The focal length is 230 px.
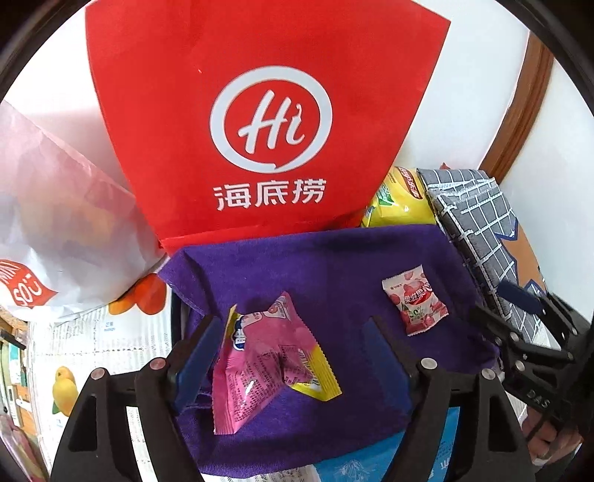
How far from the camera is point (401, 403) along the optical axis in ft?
0.208

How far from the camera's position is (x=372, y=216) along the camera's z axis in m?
0.265

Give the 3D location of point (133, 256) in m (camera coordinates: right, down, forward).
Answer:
(-0.166, -0.001, 0.195)

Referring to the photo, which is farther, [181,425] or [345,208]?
[345,208]

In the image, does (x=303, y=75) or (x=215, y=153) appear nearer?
(x=303, y=75)

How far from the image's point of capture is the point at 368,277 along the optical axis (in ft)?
0.819

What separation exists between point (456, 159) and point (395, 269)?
1.180ft

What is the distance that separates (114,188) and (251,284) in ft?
0.581

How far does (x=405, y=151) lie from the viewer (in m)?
0.334

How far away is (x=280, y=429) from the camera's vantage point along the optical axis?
15.7cm

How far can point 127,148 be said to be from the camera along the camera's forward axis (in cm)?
11.0

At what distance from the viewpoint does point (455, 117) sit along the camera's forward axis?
0.934 ft

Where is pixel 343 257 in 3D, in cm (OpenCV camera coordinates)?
(5.8, 0.0, 25.6)

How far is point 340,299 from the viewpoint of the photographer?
23.4 centimetres

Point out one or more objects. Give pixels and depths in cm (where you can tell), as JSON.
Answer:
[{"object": "purple towel", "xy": [334, 267], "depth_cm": 25.1}, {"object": "white plastic bag", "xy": [56, 223]}]

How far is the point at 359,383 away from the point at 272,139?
0.723ft

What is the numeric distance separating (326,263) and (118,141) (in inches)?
8.99

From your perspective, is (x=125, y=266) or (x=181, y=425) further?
(x=125, y=266)
